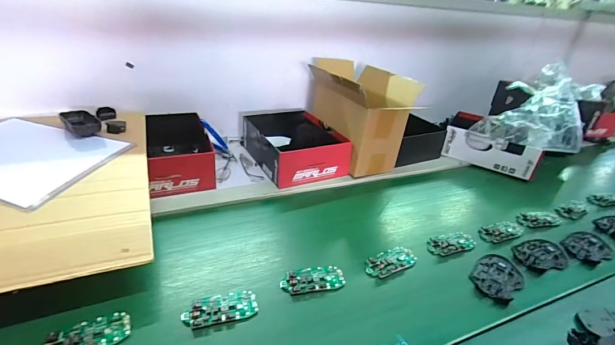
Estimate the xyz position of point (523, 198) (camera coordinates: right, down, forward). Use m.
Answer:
(0.623, 0.075, 0.964)

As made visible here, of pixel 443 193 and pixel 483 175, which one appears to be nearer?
pixel 443 193

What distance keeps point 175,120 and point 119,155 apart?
24.1 cm

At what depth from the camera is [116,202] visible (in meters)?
0.520

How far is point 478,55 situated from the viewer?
1.118 m

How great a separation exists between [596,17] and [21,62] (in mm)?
1706

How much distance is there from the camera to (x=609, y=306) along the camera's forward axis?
0.510 metres

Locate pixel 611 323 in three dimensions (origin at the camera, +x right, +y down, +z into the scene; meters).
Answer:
(0.441, 0.219, 0.484)

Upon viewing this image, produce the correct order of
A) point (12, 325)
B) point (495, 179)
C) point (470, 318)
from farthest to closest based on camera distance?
point (495, 179) > point (470, 318) > point (12, 325)

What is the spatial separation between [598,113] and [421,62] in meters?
0.569

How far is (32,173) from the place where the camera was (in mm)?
571

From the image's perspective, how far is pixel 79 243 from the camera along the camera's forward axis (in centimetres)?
45.6

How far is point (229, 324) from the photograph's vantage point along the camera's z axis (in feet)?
1.493

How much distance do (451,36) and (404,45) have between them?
0.175 metres

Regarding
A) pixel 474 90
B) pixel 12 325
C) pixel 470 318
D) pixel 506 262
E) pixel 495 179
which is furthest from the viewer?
pixel 474 90

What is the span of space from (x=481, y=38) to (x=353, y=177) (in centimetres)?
69.7

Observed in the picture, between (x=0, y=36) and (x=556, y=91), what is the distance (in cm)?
128.9

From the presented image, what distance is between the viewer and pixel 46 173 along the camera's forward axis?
22.66 inches

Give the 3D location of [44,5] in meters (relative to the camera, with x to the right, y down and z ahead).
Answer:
(-0.564, -0.359, 0.716)

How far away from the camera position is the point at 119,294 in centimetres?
47.9

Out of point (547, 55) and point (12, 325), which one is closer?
point (12, 325)

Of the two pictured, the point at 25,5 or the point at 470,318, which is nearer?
the point at 470,318

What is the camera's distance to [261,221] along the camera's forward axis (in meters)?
0.684
